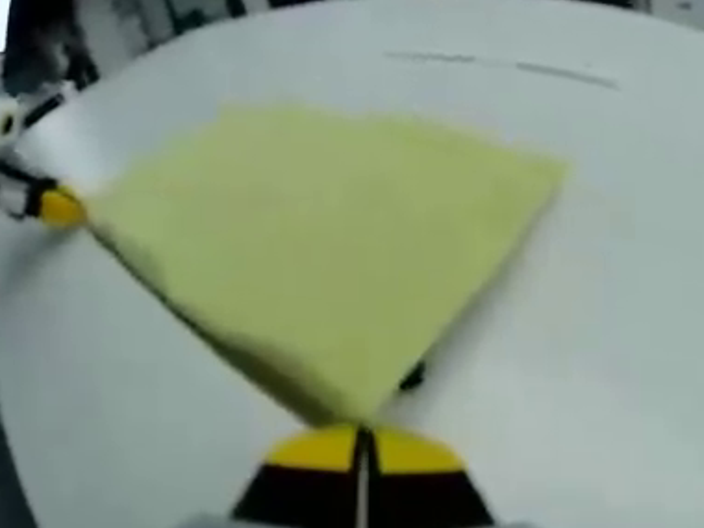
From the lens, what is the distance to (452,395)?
141 mm

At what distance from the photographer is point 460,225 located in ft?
0.61

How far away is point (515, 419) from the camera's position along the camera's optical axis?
127 millimetres

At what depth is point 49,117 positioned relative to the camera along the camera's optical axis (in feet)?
3.70

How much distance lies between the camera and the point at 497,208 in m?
0.19

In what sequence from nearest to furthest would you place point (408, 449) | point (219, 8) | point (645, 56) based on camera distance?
point (408, 449)
point (645, 56)
point (219, 8)

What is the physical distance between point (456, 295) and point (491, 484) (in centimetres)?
7.8

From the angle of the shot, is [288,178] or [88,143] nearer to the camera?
[288,178]

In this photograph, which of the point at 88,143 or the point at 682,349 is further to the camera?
the point at 88,143

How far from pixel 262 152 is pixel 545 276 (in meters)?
0.23

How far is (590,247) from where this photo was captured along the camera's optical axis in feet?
0.57

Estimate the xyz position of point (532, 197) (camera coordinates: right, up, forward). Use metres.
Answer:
(0.100, 0.036, 0.197)

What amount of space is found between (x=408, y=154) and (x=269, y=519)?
0.23m

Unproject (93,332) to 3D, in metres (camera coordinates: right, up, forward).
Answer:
(-0.165, -0.045, 0.207)

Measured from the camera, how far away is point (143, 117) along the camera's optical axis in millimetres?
545

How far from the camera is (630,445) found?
4.13 inches

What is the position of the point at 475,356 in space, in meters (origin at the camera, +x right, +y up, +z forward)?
(0.050, -0.038, 0.151)

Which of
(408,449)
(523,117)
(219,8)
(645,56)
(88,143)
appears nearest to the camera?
(408,449)

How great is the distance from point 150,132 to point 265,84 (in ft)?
0.57

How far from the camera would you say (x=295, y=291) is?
178mm

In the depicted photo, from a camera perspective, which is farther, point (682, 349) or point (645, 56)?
point (645, 56)

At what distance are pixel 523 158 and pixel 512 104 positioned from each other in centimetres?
10.9

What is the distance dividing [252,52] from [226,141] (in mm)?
467
